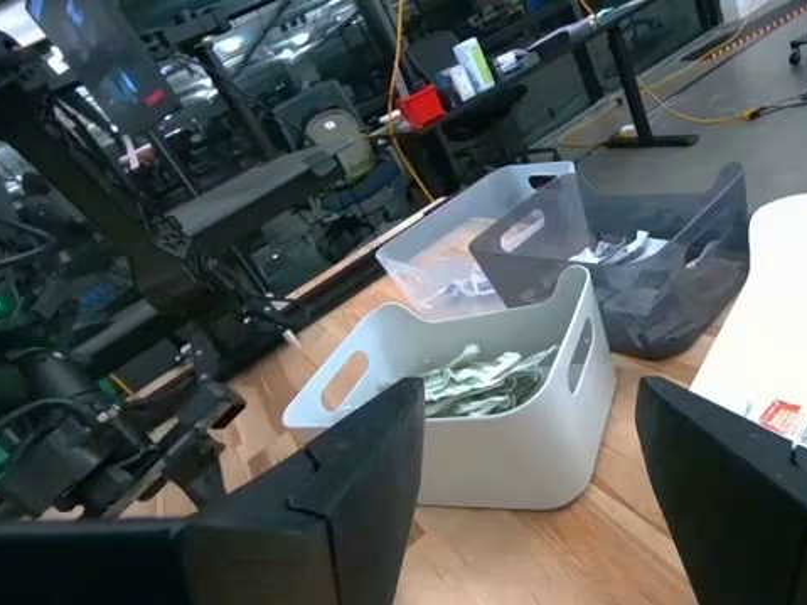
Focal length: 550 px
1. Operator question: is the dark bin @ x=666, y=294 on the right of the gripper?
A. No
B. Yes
B.
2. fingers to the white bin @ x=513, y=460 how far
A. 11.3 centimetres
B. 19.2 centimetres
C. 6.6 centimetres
B.
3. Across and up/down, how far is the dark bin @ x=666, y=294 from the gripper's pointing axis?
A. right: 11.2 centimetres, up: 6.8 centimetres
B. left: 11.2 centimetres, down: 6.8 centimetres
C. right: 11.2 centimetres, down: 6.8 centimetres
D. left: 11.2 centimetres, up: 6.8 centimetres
C.
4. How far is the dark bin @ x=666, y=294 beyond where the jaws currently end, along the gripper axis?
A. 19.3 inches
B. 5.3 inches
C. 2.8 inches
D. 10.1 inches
D.
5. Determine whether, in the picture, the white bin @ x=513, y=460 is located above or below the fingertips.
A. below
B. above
A.
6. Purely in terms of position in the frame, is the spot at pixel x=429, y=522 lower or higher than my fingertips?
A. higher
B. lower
B.
